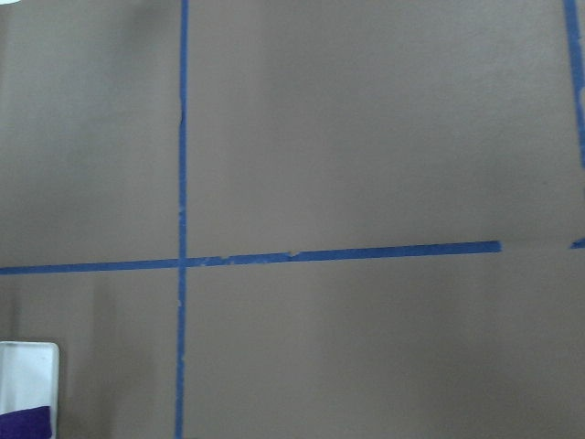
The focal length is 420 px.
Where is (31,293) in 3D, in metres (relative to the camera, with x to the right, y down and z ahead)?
(-0.343, 0.098, 0.552)

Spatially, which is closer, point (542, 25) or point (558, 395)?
point (558, 395)

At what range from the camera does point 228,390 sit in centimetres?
44.1

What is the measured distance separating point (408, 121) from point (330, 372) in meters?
0.255

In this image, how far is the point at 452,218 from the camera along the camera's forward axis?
387 mm

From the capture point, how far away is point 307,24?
0.463 m

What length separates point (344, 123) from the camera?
0.435 metres

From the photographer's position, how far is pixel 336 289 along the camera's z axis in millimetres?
415

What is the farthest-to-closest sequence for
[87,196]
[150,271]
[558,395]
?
[87,196], [150,271], [558,395]

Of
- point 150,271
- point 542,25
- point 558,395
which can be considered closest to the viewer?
point 558,395

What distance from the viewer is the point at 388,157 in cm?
41.4

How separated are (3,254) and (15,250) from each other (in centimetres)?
2.5

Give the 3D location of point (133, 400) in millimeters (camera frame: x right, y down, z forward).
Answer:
(-181, 206, 478)

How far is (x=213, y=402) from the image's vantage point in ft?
1.459

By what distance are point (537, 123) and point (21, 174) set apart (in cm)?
63.0

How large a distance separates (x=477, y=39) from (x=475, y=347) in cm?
28.4

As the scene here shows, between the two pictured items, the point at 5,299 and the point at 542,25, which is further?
the point at 5,299

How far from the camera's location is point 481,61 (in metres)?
0.396

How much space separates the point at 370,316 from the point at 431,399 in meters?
0.087

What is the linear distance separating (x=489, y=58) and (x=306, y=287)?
0.279m

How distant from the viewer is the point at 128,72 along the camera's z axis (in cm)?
54.2

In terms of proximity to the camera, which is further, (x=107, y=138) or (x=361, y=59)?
(x=107, y=138)

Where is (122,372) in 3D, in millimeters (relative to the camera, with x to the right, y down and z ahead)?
(-197, 179, 488)
